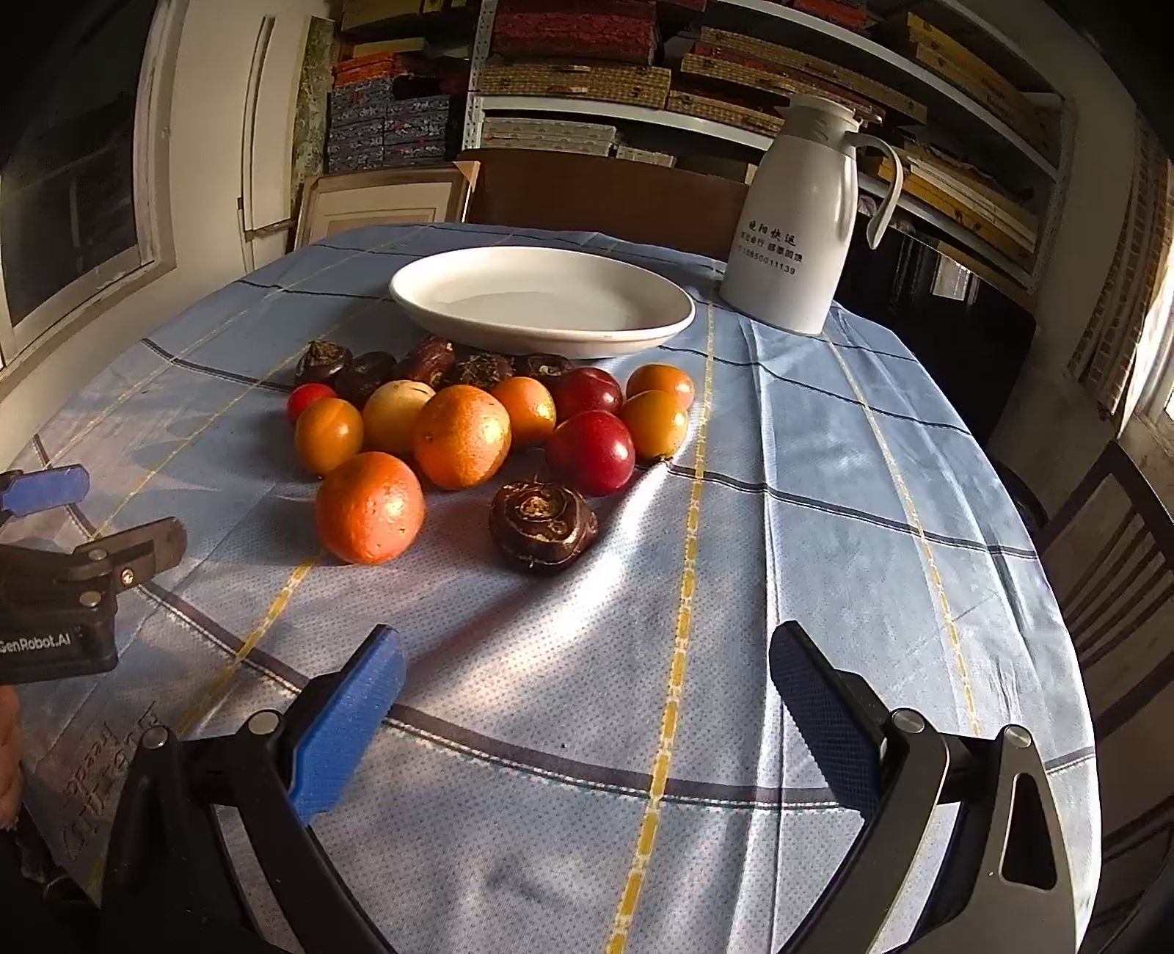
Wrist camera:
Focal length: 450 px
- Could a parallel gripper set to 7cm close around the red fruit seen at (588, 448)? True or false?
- true
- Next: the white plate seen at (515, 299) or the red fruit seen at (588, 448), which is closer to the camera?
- the red fruit
